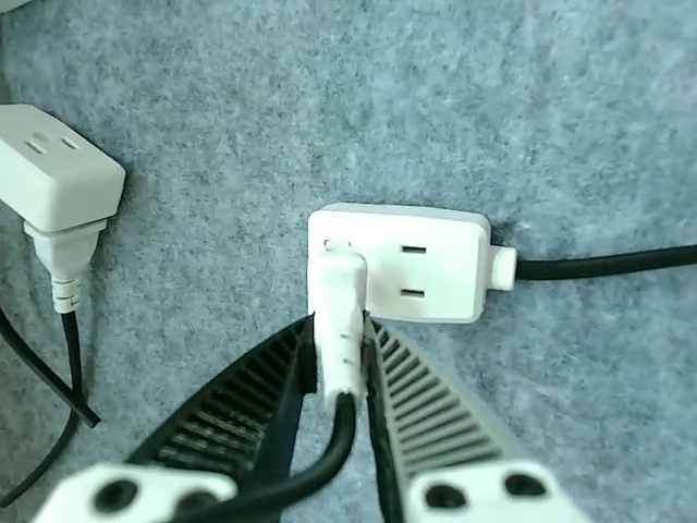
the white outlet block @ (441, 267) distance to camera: 13.0 cm.
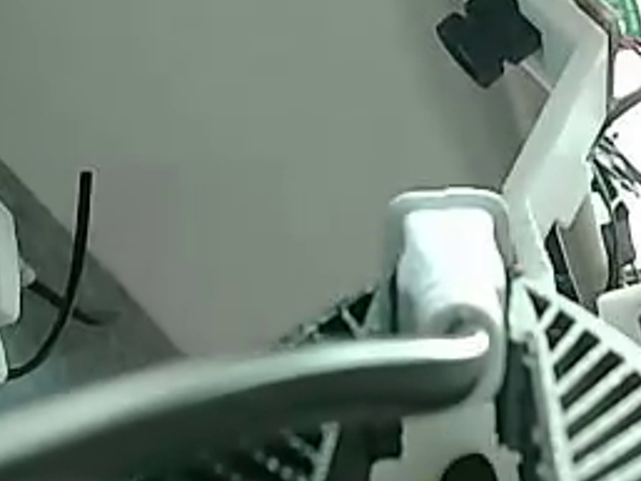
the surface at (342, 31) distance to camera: 53.2 cm.
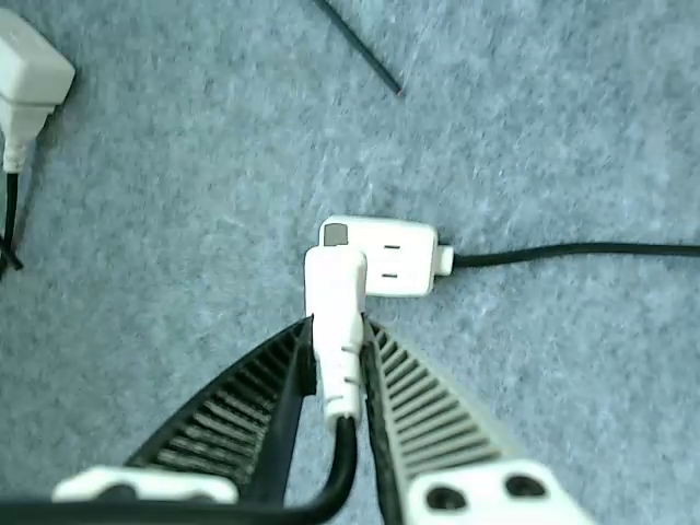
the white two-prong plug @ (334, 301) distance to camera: 12.4 cm.
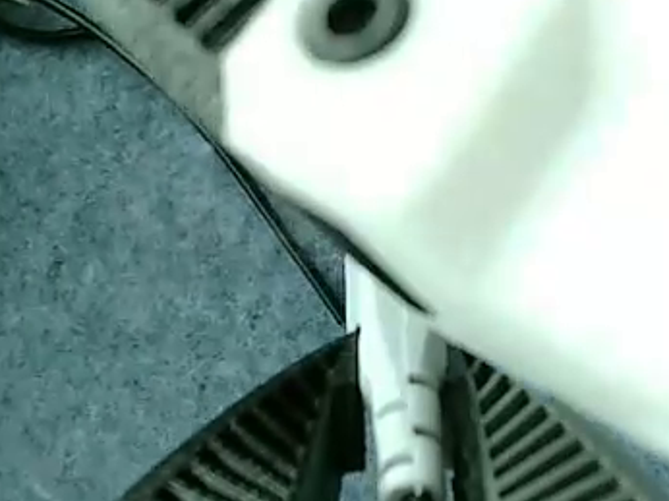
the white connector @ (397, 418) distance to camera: 11.9 cm.
